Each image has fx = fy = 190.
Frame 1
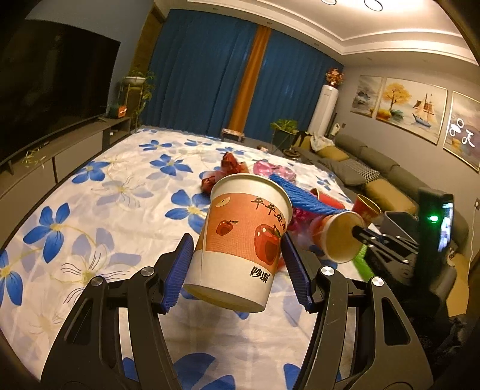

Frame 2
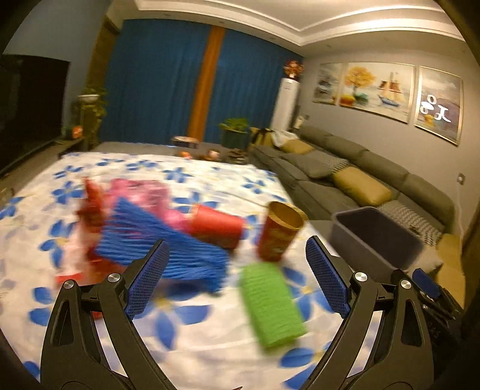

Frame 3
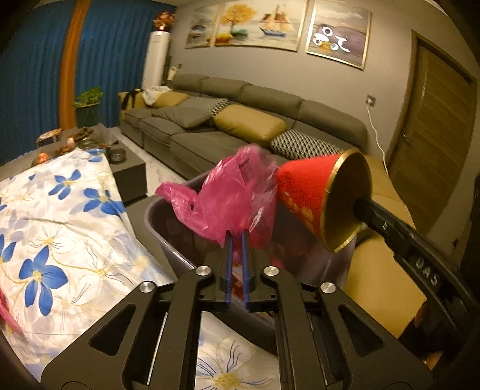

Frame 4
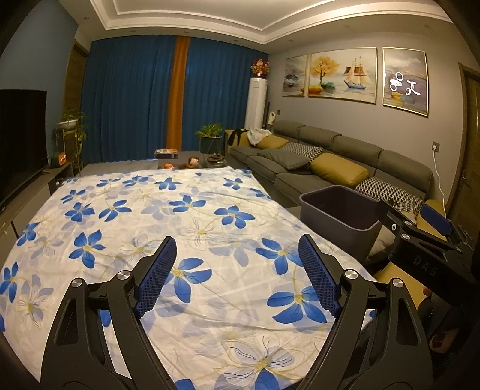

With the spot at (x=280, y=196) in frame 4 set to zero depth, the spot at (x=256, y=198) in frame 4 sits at -1.22 m.
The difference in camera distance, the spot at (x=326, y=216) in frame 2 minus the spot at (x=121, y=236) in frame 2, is 1.10 m.
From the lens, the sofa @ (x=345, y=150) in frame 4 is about 1.80 m away.
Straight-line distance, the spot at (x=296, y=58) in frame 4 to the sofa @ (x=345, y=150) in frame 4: 1.98 m.
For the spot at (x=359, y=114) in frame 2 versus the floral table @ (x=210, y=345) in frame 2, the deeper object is the spot at (x=359, y=114) in frame 2.
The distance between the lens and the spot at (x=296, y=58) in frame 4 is 2.46 m.
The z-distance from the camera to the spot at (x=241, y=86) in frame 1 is 2.87 m.
